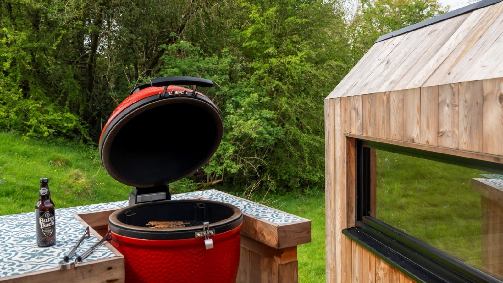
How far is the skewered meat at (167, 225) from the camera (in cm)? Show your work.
Edge pixels: (146, 224), (189, 224)
Real size ~ 27.4 cm
Size in the image = 189 - 146 = 43 px
Focal length ~ 390 px
Distance from the camera = focal length * real size / size in the image = 390 * 27.4 / 43 = 248.5 cm
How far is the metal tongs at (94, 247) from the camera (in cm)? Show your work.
Edge pixels: (75, 262), (110, 233)
Real size ~ 23.1 cm
Size in the image = sqrt((110 - 75)**2 + (262 - 233)**2) = 45 px
Distance from the camera = focal length * real size / size in the image = 390 * 23.1 / 45 = 200.2 cm
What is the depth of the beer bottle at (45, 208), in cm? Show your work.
Edge pixels: (43, 178), (45, 247)
Real size ~ 36.7 cm
Size in the image = sqrt((45 - 43)**2 + (247 - 178)**2) = 69 px
Distance from the camera = focal length * real size / size in the image = 390 * 36.7 / 69 = 207.4 cm
